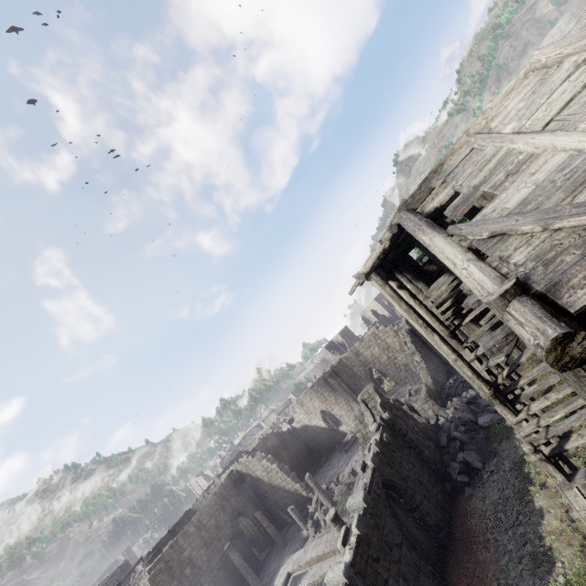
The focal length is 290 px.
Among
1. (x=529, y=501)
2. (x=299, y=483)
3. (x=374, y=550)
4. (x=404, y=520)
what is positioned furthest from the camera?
(x=299, y=483)

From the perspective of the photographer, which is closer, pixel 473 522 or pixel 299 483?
pixel 473 522

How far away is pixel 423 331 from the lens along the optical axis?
31.2 ft

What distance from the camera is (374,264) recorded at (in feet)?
32.3

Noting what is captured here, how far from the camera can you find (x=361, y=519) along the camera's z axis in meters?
9.56

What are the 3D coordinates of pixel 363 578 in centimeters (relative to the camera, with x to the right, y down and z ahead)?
(198, 808, 830)

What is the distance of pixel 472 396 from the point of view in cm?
1777

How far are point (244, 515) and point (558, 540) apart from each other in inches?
1007

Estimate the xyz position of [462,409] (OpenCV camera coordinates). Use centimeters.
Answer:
(1012, 695, 1745)

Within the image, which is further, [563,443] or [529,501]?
[529,501]

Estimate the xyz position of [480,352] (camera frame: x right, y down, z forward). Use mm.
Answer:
(6705, 2115, 10492)

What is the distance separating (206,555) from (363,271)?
26.4 meters

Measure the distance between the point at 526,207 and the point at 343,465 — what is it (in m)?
28.7

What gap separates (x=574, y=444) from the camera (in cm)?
748

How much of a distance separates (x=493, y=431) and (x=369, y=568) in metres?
9.40

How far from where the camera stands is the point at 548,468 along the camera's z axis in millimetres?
7391

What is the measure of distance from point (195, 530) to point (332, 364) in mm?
18909

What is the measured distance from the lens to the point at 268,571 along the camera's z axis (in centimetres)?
2277

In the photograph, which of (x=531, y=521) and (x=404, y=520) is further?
(x=404, y=520)

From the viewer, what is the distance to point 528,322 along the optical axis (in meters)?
3.80

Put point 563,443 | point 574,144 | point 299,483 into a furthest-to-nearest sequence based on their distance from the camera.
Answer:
1. point 299,483
2. point 563,443
3. point 574,144

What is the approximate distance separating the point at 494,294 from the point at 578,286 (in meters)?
0.92

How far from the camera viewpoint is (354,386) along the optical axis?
32.2 m
